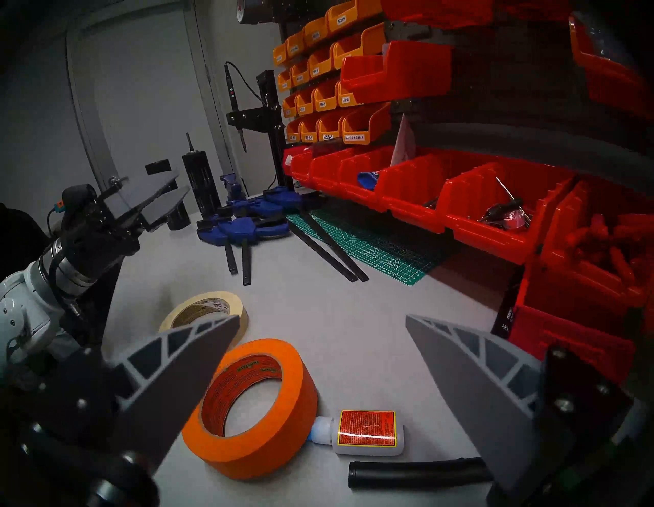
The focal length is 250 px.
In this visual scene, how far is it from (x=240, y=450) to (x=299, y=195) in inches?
23.47

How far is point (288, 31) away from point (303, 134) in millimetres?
371

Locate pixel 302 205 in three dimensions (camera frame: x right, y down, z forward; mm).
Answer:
(-53, -122, 649)

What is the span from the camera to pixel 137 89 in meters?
1.616

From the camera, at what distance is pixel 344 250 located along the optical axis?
469mm

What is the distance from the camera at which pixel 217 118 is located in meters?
2.022

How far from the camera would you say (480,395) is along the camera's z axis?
0.207 ft

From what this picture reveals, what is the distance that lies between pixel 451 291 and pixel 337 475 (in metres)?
0.262

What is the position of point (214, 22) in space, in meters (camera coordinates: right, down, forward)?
(-0.781, -1.649, 1.466)

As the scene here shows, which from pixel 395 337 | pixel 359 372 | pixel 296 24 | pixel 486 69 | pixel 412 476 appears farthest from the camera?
pixel 296 24

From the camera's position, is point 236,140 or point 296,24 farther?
point 236,140

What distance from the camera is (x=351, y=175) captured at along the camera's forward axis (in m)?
0.433

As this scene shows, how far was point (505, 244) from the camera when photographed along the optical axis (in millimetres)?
222

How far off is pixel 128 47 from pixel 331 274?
2.442 metres

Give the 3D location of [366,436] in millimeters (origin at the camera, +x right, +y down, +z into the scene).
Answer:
(34, 141, 174)

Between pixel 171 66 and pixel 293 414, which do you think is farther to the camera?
pixel 171 66

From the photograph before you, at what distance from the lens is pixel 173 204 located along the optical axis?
1.132 feet

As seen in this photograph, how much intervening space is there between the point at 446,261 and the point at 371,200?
0.523 ft

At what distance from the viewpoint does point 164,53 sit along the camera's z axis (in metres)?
1.607

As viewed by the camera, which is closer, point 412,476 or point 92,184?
point 412,476

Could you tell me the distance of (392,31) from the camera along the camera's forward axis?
1.341ft

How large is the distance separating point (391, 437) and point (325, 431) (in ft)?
0.175

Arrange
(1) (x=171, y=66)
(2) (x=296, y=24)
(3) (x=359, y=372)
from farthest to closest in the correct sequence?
(1) (x=171, y=66) > (2) (x=296, y=24) > (3) (x=359, y=372)
